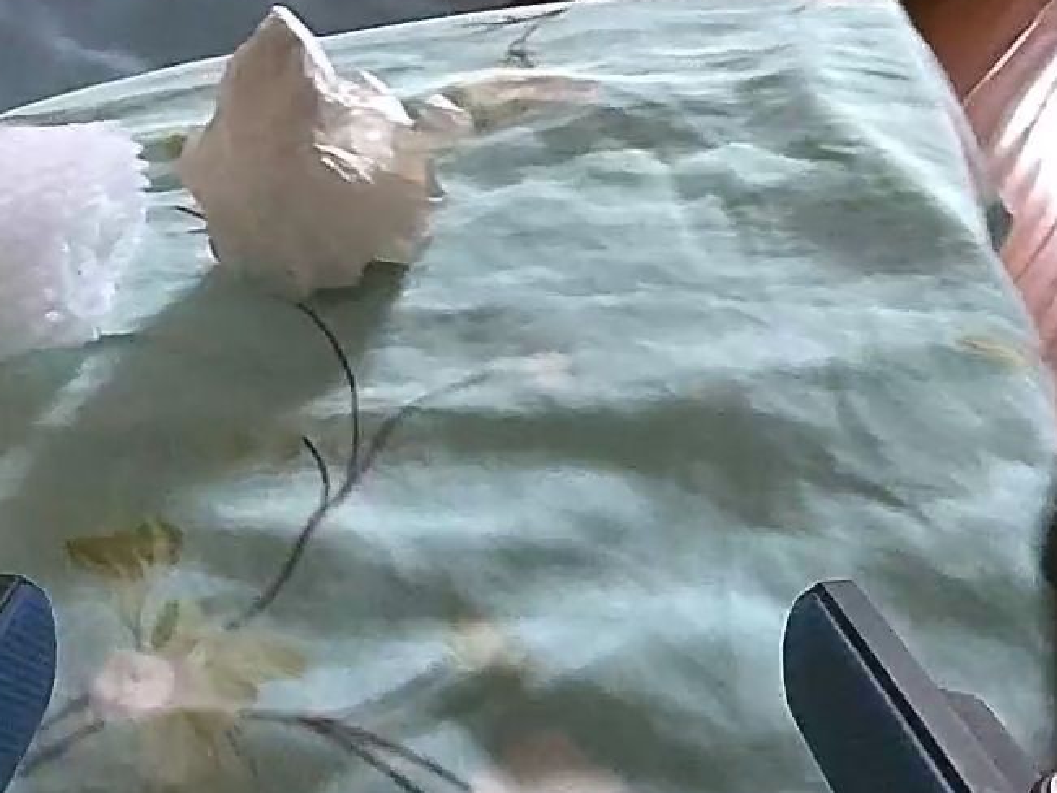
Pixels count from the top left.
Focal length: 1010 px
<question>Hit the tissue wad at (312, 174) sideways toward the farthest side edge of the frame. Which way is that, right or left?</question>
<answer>right</answer>
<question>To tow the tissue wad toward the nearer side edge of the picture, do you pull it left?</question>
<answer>yes</answer>
